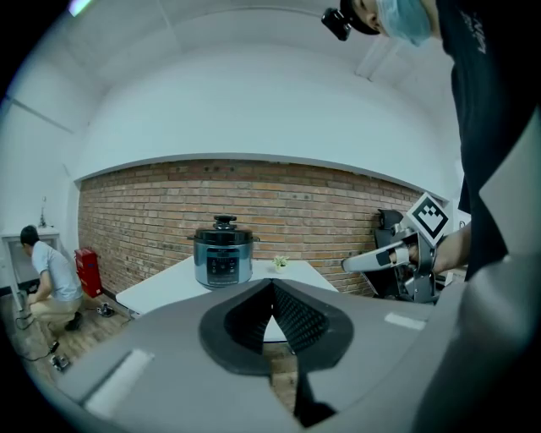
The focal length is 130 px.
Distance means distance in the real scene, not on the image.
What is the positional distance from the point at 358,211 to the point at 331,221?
0.270 meters

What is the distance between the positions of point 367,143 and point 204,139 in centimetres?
120.0

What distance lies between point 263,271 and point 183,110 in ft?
4.223

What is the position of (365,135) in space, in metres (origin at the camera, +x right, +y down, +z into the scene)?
(0.773, -0.652, 0.785)

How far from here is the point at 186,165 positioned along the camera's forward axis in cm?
82.7

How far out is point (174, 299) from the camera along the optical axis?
0.315 metres

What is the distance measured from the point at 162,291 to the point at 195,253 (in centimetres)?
19.5

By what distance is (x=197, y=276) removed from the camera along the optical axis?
422 mm

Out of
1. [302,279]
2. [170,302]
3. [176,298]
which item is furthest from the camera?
[302,279]

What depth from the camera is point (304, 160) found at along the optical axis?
2.543 feet

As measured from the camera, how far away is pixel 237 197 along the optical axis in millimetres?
845

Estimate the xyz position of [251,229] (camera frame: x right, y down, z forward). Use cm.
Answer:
(-12.4, 9.1, 84.3)

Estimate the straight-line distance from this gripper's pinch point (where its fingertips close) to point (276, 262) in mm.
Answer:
535

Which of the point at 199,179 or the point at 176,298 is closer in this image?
the point at 176,298

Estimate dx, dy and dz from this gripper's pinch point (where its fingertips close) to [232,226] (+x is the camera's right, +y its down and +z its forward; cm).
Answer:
(-17.1, -1.0, 42.2)

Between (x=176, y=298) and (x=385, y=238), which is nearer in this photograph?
(x=176, y=298)

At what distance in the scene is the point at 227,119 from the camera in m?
0.718

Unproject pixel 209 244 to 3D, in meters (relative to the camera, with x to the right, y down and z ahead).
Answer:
(-0.206, 0.098, 0.404)

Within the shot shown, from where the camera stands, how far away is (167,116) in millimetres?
689

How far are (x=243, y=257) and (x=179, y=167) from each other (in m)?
0.881

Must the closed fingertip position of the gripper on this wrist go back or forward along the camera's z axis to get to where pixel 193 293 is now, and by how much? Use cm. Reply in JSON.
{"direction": "forward", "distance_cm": 26.5}

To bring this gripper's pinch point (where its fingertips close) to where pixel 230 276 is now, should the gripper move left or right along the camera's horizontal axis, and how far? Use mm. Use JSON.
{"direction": "left", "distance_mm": 146}

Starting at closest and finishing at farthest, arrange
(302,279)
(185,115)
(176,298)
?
1. (176,298)
2. (302,279)
3. (185,115)

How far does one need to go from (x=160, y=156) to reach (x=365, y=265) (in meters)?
1.162

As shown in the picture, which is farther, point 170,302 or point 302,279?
point 302,279

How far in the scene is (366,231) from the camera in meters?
0.900

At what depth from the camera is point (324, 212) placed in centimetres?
88.0
